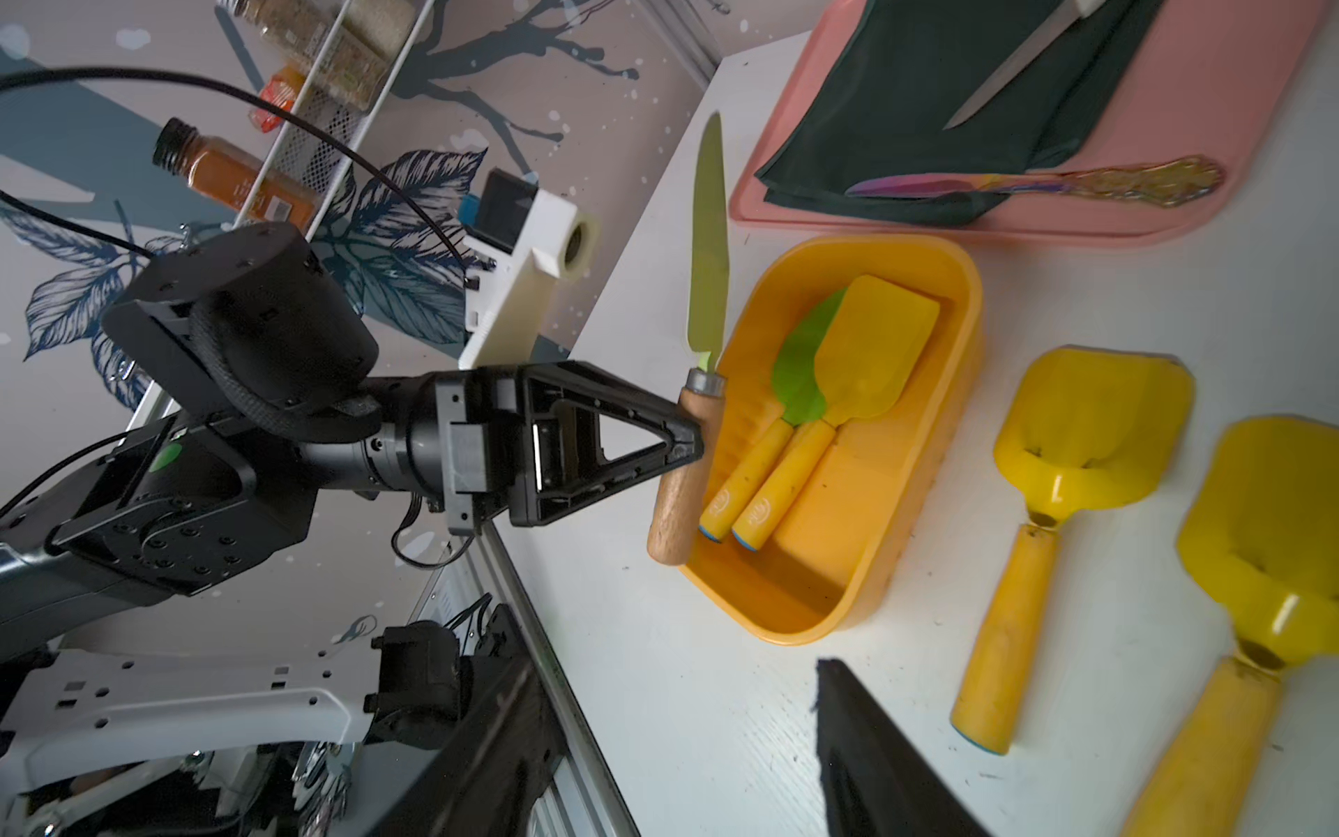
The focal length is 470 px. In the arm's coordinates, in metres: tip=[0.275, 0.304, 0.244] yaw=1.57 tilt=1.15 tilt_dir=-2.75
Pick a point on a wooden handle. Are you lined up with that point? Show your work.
Wooden handle: at (992, 690)
Going straight down, the gripper lands at: (951, 707)
Error right in the image ~ 0.021 m
Error up in the image ~ 0.006 m
Image right, in the arm's axes = (cos(yaw), sin(yaw)) = (cos(1.57), sin(1.57)) = (0.001, 1.000)
Image up, in the arm's axes = (-sin(yaw), cos(yaw)) = (-1.000, 0.001)
Move = error right * image right + error up * image up = 0.021 * (0.001, 1.000) + 0.006 * (-1.000, 0.001) = (-0.006, 0.021) m
Goal = tip + move = (0.275, 0.304) + (-0.006, 0.021) = (0.269, 0.325) m
Distance to move = sqrt((-0.006)**2 + 0.021**2) = 0.022 m
Lined up (within 0.02 m)? 0.022 >= 0.02, so no
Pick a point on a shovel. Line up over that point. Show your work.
Shovel: at (1085, 443)
Going straight down, the gripper lands at: (951, 707)
Error right in the image ~ 0.091 m
Error up in the image ~ 0.104 m
Image right, in the arm's axes = (cos(yaw), sin(yaw)) = (cos(1.57), sin(1.57)) = (0.001, 1.000)
Image up, in the arm's axes = (-sin(yaw), cos(yaw)) = (-1.000, 0.001)
Move = error right * image right + error up * image up = 0.091 * (0.001, 1.000) + 0.104 * (-1.000, 0.001) = (-0.104, 0.091) m
Goal = tip + move = (0.275, 0.304) + (-0.104, 0.091) = (0.171, 0.395) m
Distance to move = sqrt((-0.104)**2 + 0.091**2) = 0.138 m
Already lined up (within 0.02 m)? 0.138 >= 0.02, so no
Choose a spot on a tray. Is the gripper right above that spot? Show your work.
Tray: at (1215, 62)
Going straight down, the gripper lands at: (951, 707)
Error right in the image ~ 0.218 m
Error up in the image ~ 0.294 m
Image right, in the arm's axes = (cos(yaw), sin(yaw)) = (cos(1.57), sin(1.57)) = (0.001, 1.000)
Image up, in the arm's axes = (-sin(yaw), cos(yaw)) = (-1.000, 0.001)
Move = error right * image right + error up * image up = 0.218 * (0.001, 1.000) + 0.294 * (-1.000, 0.001) = (-0.294, 0.218) m
Goal = tip + move = (0.275, 0.304) + (-0.294, 0.218) = (-0.019, 0.522) m
Distance to move = sqrt((-0.294)**2 + 0.218**2) = 0.366 m
Lined up (within 0.02 m)? 0.366 >= 0.02, so no
